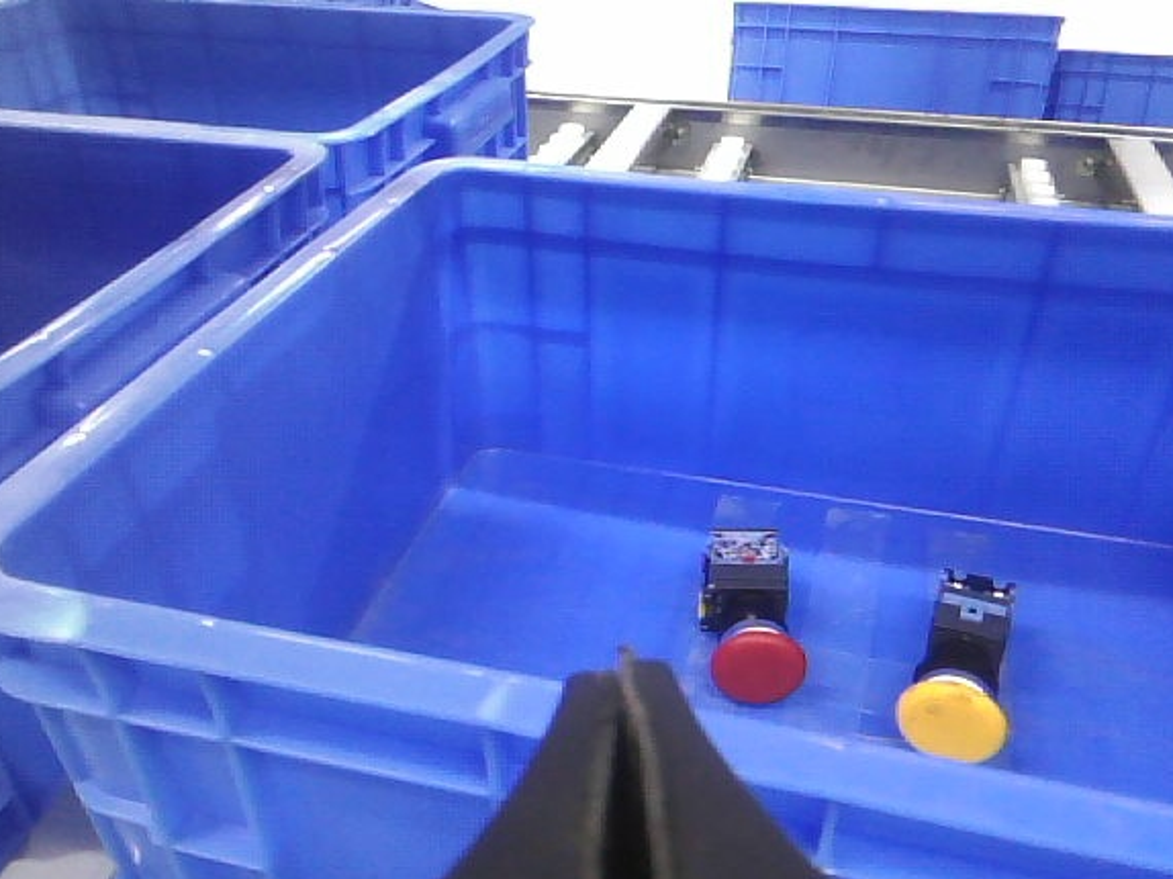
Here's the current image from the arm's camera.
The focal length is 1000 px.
<question>If you stretched a string from the blue crate at (x=814, y=56) straight to the blue box at (x=317, y=70), how long would it be? Roughly is fine.</question>
<answer>23in</answer>
<question>0.6in of clearance, enough for the red button at (x=759, y=663)?</question>
<answer>no</answer>
<question>depth from camera for the yellow mushroom button at (x=949, y=716)
Roughly is fine.</question>
<answer>14in</answer>
